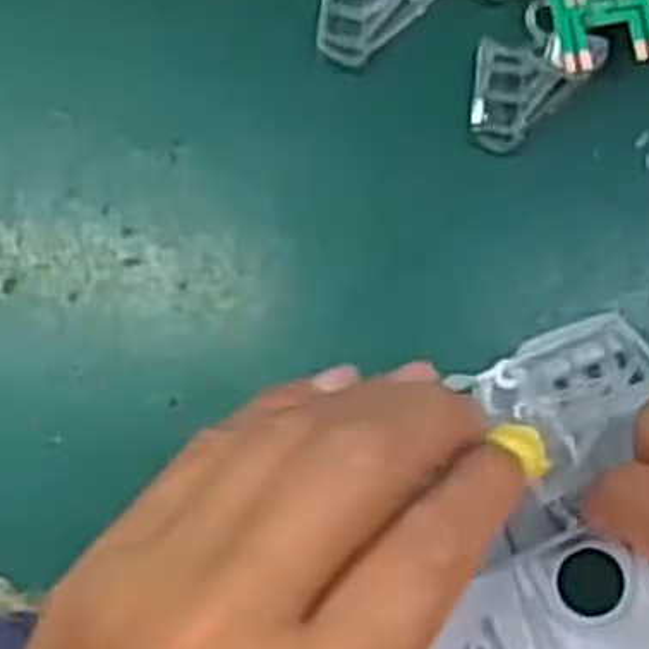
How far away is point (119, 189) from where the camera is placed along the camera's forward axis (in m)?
0.333

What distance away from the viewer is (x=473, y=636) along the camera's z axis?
0.307m

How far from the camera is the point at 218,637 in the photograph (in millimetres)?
225

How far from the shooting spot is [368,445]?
24.0 centimetres

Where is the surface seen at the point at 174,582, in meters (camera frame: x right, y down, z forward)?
(-0.025, 0.044, 0.235)

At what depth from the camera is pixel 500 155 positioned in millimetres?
334

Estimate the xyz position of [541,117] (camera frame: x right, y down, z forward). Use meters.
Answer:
(0.054, -0.051, 0.332)

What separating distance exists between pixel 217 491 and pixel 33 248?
11.0 centimetres

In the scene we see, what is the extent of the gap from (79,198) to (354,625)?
14.6cm

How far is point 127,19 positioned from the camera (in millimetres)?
338

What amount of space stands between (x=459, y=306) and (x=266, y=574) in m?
0.121

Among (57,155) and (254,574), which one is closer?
(254,574)

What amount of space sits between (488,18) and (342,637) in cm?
17.0

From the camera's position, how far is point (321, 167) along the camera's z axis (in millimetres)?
334

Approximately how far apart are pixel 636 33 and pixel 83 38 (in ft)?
0.443

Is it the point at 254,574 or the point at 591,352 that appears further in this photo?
the point at 591,352

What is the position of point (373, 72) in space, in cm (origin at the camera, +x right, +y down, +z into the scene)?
(1.2, -6.2, 33.4)

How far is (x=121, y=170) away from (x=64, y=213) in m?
0.017

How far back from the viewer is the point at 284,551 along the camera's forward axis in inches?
9.12

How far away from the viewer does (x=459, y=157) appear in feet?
1.098
